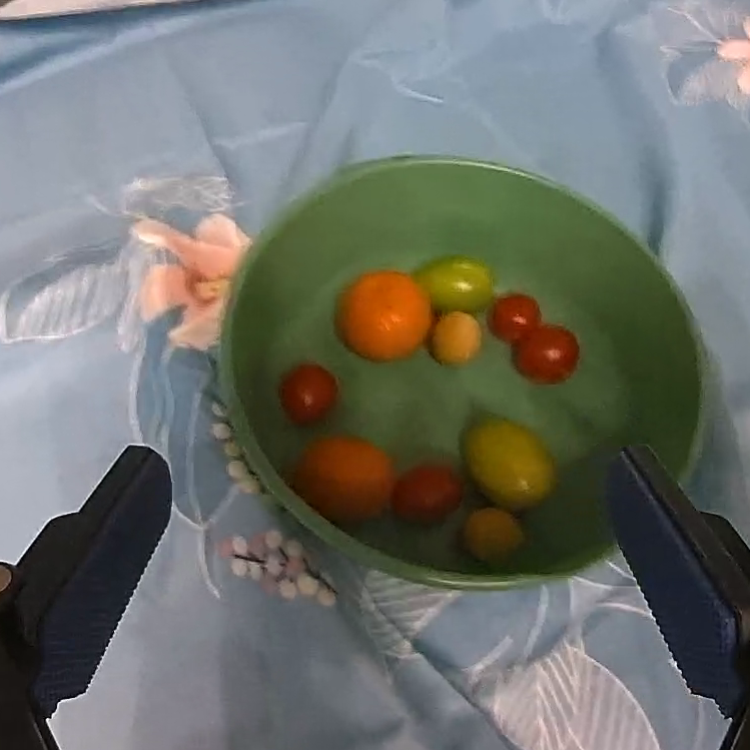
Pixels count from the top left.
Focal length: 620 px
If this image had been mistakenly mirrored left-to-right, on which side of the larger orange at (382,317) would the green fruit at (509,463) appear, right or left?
left
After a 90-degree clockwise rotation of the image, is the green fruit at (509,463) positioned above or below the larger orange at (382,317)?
below
